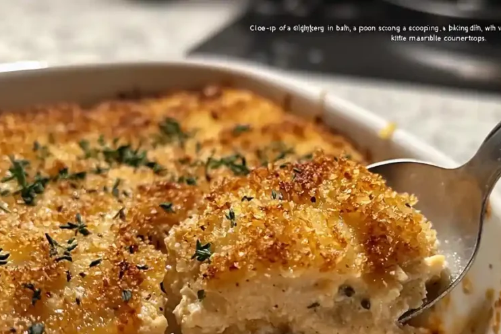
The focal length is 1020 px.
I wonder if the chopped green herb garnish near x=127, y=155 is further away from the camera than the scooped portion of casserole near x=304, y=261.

Yes

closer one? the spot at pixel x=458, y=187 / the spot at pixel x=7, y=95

spot at pixel x=458, y=187

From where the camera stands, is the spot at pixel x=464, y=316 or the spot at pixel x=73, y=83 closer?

spot at pixel x=464, y=316

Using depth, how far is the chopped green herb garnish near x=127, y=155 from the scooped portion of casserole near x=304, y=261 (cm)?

10.6

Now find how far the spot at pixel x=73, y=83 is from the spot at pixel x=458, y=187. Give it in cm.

17.9

